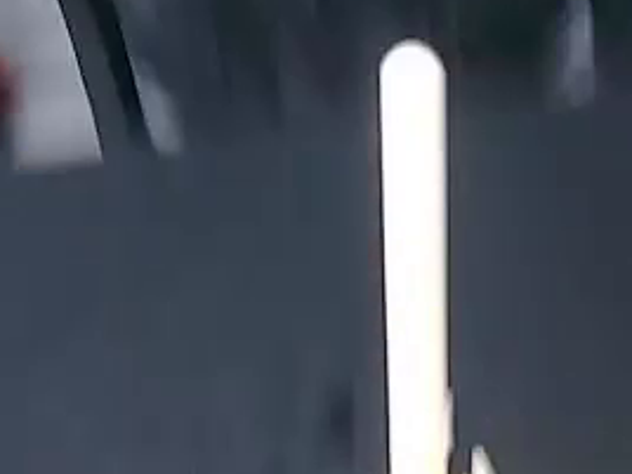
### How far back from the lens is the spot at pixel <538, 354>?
Depth: 40.4 centimetres.

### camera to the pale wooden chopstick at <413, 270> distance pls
It's roughly 11.9 centimetres from the lens.

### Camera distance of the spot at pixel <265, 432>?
40.9 centimetres.

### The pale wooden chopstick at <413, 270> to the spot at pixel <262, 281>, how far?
Best guess: 34.0 centimetres.

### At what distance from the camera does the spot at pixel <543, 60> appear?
84.4 centimetres, roughly.

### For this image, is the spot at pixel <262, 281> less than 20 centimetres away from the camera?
no

